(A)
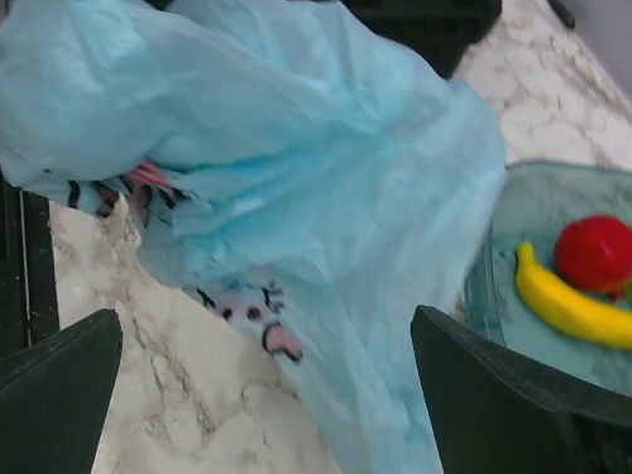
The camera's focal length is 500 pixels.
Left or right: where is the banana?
right
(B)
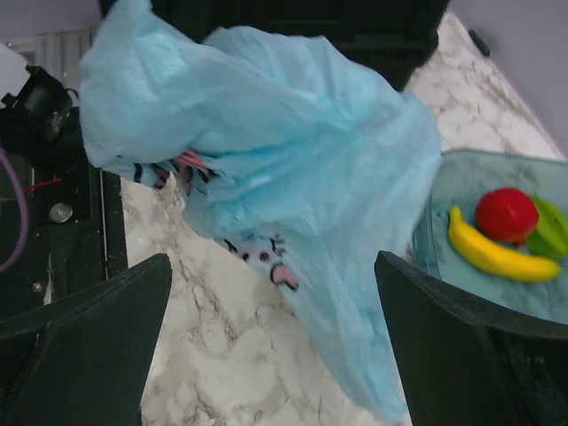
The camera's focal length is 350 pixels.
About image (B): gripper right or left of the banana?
left
